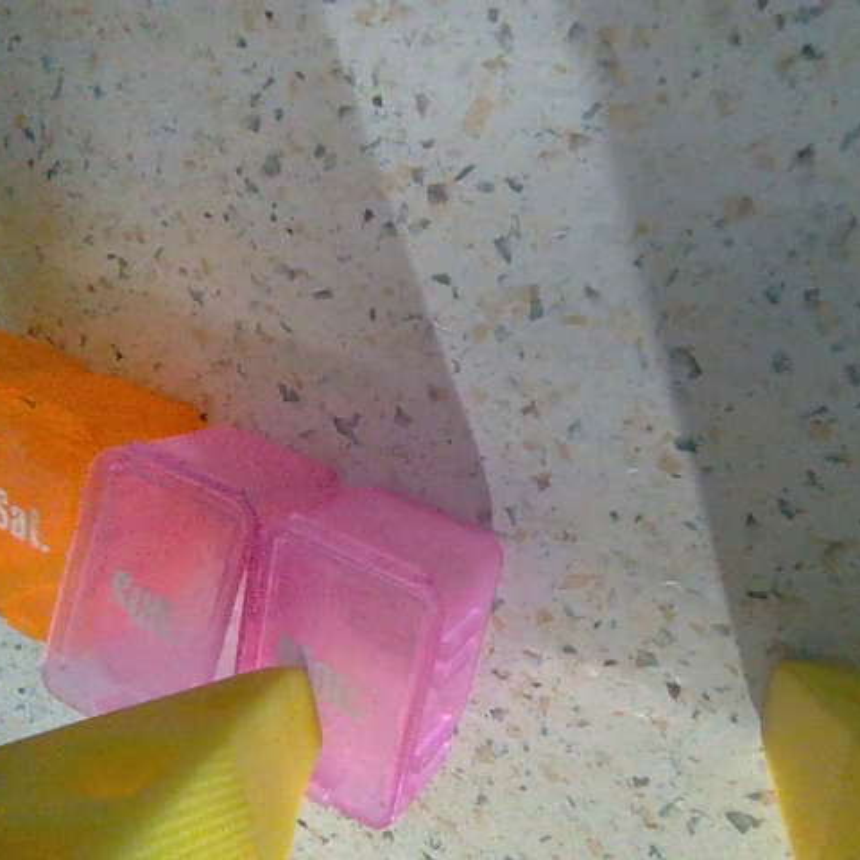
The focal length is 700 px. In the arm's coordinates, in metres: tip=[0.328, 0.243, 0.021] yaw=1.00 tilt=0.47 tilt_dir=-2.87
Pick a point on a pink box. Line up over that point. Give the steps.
Pink box: at (369, 592)
Where the gripper would land: (563, 659)
Error right in the picture ≈ -0.019 m
Error up in the picture ≈ 0.016 m
Picture right, in the arm's axes = (cos(yaw), sin(yaw)) = (cos(1.00), sin(1.00)) = (0.540, 0.841)
Picture up, in the arm's axes = (-sin(yaw), cos(yaw)) = (-0.841, 0.540)
Move = error right * picture right + error up * picture up = -0.019 * (0.540, 0.841) + 0.016 * (-0.841, 0.540) = (-0.024, -0.007) m
Target = tip + move = (0.328, 0.243) + (-0.024, -0.007) = (0.304, 0.236) m
Length of the move = sqrt((-0.024)^2 + (-0.007)^2) = 0.025 m
Lined up to begin with (within 0.02 m)? 0.025 >= 0.02, so no
